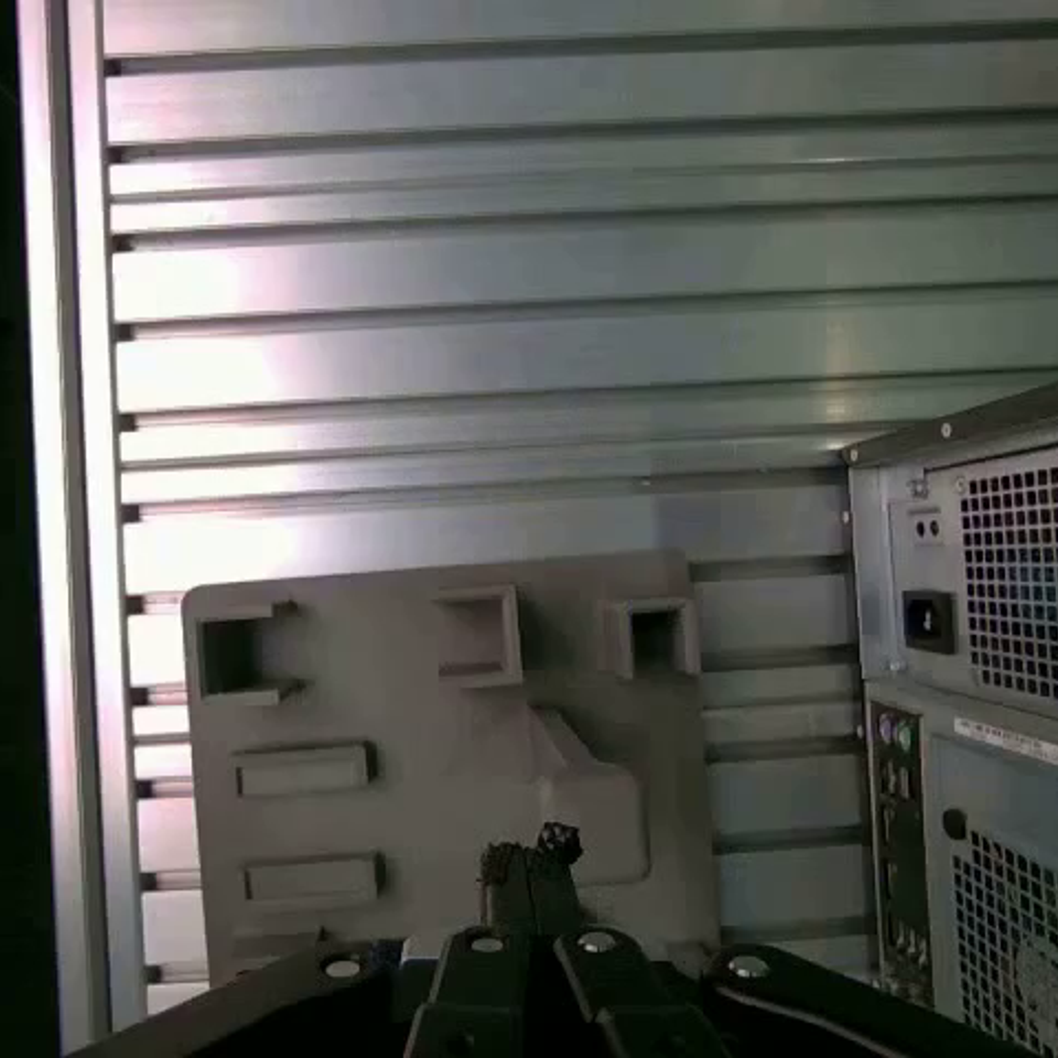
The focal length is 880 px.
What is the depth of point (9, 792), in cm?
119.4
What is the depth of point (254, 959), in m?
0.36
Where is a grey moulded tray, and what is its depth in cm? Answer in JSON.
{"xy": [393, 721], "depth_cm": 37.0}
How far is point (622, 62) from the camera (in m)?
0.39
